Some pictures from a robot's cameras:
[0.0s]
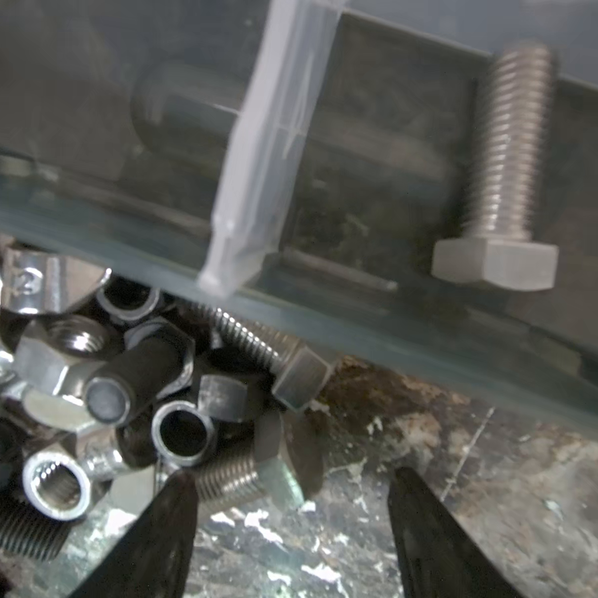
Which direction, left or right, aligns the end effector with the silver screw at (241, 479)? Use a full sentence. With respect to the fingers, the silver screw at (241, 479) is located on the left.
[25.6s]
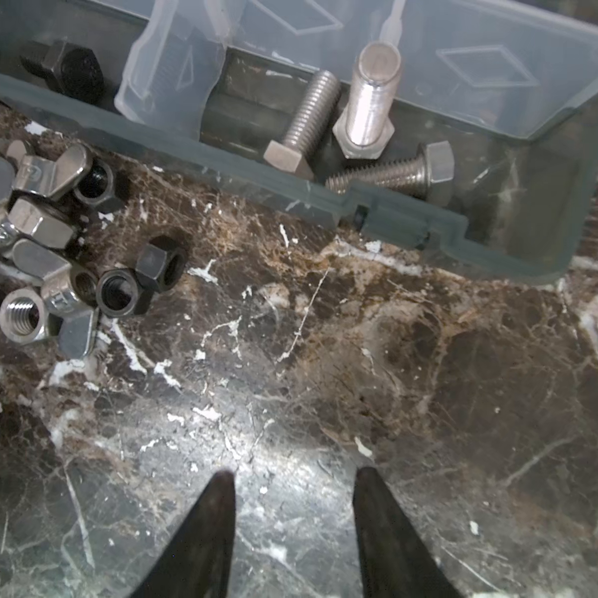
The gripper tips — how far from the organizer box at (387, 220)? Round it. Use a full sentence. From the end effector fingertips to the organizer box at (387, 220) it is 0.08 meters.
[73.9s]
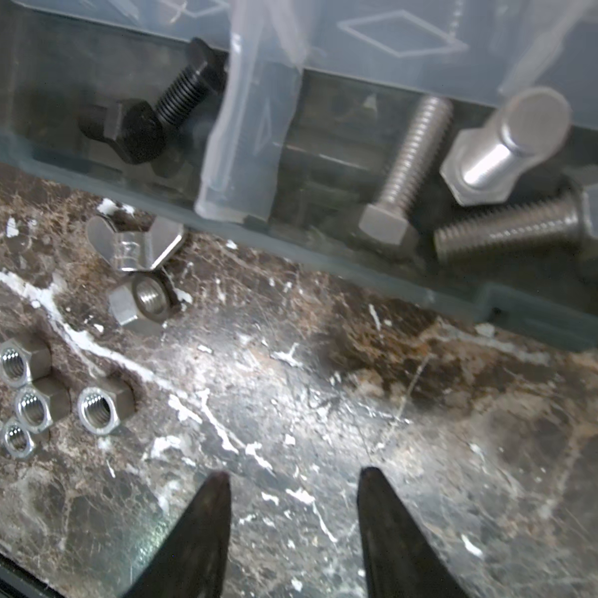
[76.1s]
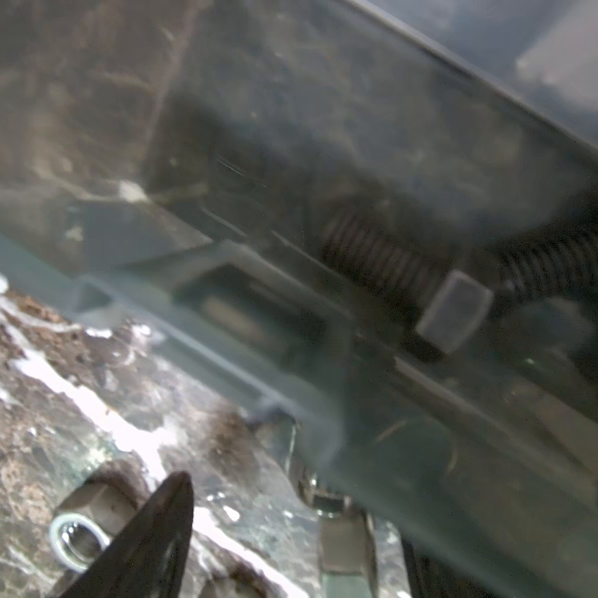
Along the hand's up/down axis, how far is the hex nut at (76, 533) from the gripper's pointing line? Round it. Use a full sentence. Measured in the wrist cam image, the hex nut at (76, 533)'s vertical distance from the end effector's aim line is 0.03 meters down.
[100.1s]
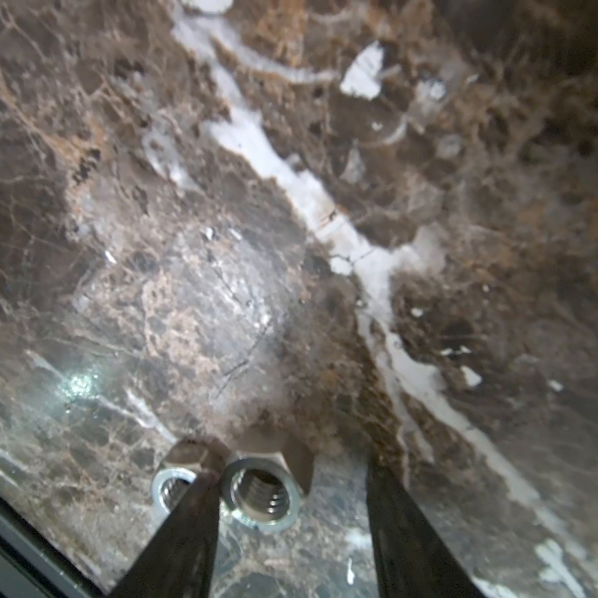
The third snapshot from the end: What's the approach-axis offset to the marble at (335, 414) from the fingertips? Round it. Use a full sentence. The remaining forward travel before the fingers are even with the marble at (335, 414) is 0.05 meters.
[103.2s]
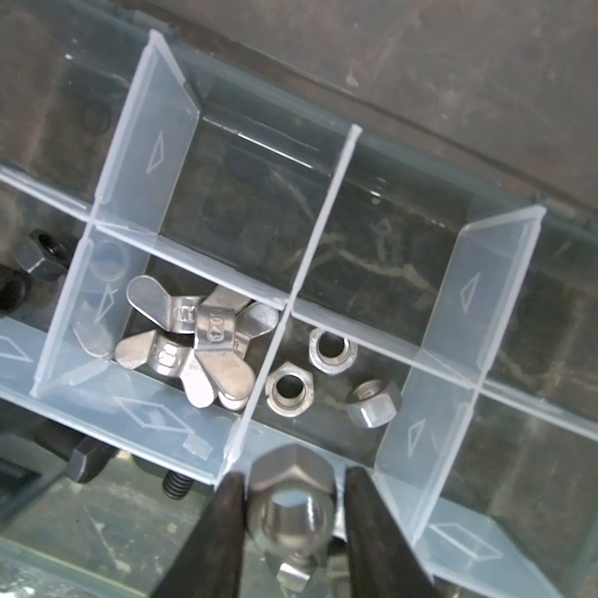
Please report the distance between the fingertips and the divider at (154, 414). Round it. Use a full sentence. The separation between the fingertips and the divider at (154, 414) measures 0.08 meters.
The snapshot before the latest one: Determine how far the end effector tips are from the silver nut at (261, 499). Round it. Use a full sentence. The Euclidean distance from the gripper fingertips to the silver nut at (261, 499) is 0.01 meters.
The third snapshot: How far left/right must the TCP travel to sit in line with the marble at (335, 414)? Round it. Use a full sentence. To be in line with the marble at (335, 414), the fingertips should slide 0.02 meters right.
